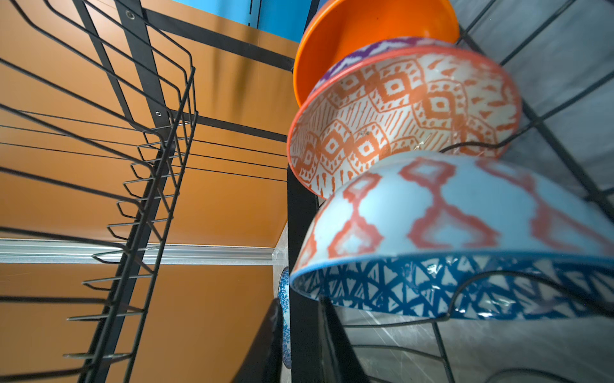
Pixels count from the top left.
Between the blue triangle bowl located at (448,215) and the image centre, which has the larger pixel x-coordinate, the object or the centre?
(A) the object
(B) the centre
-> (A) the object
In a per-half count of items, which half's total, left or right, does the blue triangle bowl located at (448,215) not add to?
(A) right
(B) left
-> (B) left
